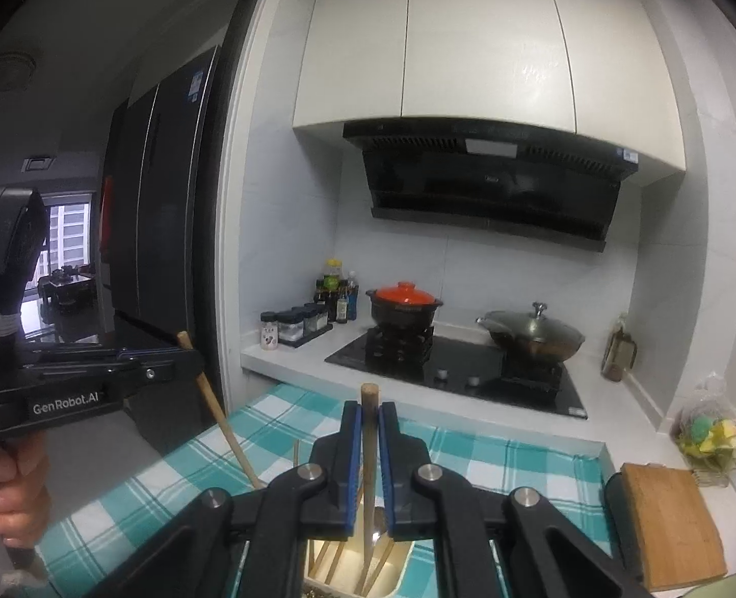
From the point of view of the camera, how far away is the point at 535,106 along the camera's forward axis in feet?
2.11

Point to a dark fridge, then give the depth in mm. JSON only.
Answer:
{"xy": [164, 219], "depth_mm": 898}

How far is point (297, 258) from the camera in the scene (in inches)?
43.88

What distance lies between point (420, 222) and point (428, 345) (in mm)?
495

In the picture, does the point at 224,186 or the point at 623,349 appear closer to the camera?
the point at 224,186

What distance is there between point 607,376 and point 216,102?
1568 millimetres

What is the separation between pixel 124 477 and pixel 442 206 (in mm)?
1953

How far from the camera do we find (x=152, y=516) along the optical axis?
32.3 cm

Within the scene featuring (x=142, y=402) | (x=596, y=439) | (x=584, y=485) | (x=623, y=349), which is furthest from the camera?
(x=142, y=402)

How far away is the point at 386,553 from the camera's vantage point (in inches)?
10.76

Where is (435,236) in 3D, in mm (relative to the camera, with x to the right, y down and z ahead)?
(261, -248, 1195)

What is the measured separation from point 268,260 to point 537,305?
2.760 feet

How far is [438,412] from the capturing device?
0.67 m

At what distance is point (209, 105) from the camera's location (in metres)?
0.72

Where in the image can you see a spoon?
(377, 530)

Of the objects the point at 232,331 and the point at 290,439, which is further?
the point at 232,331

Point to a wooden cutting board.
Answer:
(669,520)

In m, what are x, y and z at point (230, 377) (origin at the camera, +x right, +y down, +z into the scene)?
(-0.418, 0.230, 0.864)

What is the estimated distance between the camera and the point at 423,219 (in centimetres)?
119.8

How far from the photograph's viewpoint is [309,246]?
1173 mm
